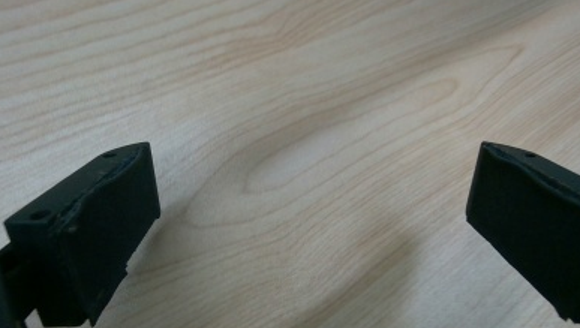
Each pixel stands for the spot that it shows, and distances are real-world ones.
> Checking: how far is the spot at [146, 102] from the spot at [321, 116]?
67 mm
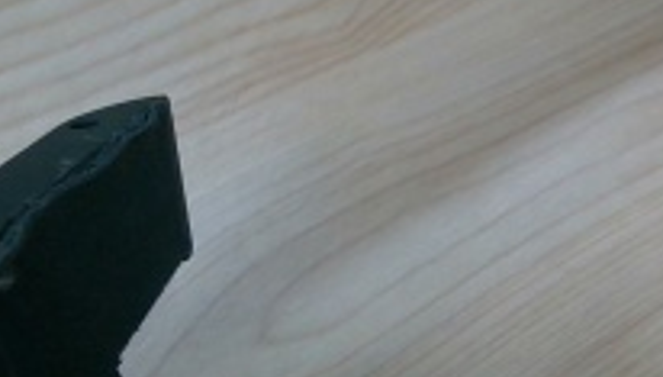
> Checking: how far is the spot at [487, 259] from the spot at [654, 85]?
59 mm
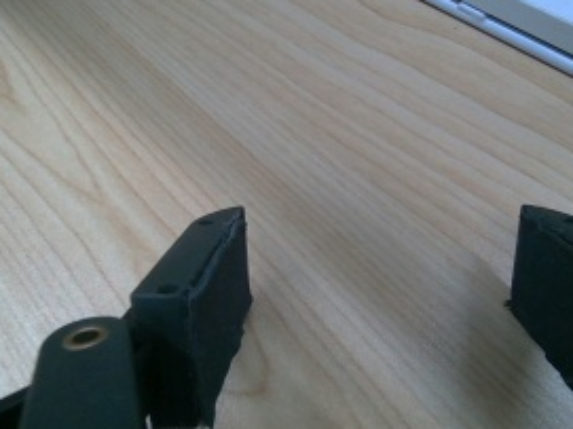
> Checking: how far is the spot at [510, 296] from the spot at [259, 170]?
75 mm
